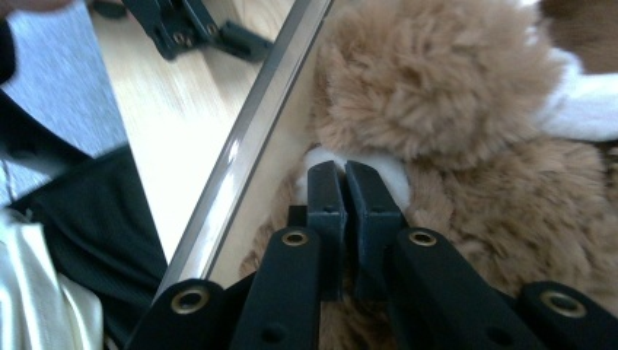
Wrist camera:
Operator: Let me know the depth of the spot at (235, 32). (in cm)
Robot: Approx. 20.0 cm
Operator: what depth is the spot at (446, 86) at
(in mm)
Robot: Approx. 110 mm
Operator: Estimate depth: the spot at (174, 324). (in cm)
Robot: Approx. 4.9 cm
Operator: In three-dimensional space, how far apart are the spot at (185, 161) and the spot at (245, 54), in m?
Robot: Approx. 0.083 m
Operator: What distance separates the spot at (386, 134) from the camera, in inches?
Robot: Approx. 4.1 in
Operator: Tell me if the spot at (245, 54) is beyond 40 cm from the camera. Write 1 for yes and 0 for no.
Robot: 0
